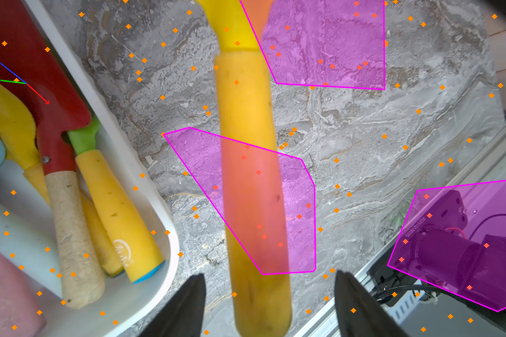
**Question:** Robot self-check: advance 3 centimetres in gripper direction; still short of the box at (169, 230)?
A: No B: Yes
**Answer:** B

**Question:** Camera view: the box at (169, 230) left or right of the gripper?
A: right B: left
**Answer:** B

